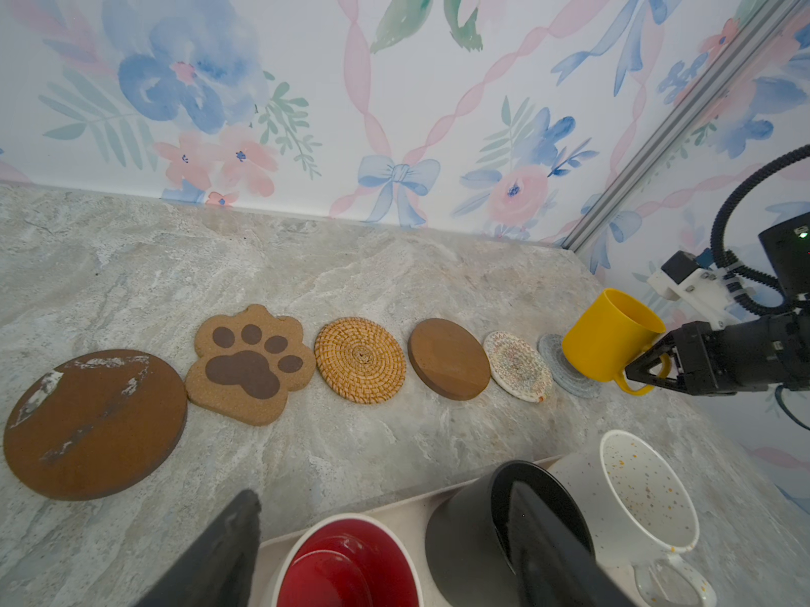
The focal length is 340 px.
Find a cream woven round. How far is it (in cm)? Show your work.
Position in the image: (361, 363)
Opposite edges: (325, 325), (394, 394)
Apparent span = √((394 - 325)² + (394 - 325)²) = 98 px
Actual span ≈ 10.6 cm
Distance from the camera = focal length · actual span / apparent span = 340 · 10.6 / 98 = 36.8 cm
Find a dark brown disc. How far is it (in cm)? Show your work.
Position in the image: (94, 424)
Opposite edges: (65, 362), (127, 487)
Apparent span = √((127 - 65)² + (487 - 362)²) = 140 px
Actual span ≈ 10.9 cm
Distance from the camera = focal length · actual span / apparent span = 340 · 10.9 / 140 = 26.5 cm
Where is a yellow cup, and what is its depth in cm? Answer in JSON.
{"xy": [614, 332], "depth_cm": 41.5}
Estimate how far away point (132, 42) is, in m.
0.345
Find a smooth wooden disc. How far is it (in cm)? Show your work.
Position in the image: (449, 359)
Opposite edges: (416, 326), (481, 391)
Apparent span = √((481 - 416)² + (391 - 326)²) = 92 px
Actual span ≈ 10.7 cm
Distance from the camera = focal length · actual span / apparent span = 340 · 10.7 / 92 = 39.5 cm
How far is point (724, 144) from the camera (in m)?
0.594
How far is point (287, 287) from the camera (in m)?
0.414
